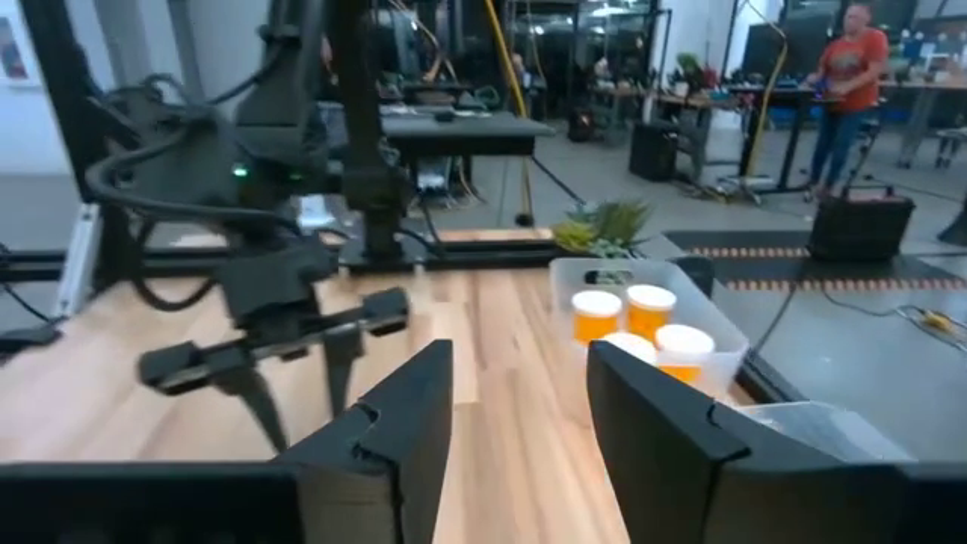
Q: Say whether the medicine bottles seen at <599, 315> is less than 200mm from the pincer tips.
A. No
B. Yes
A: A.
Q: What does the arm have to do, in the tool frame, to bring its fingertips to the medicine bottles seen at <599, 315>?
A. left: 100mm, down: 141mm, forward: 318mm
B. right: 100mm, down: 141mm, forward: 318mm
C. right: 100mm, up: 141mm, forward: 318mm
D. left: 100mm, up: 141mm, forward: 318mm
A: B.
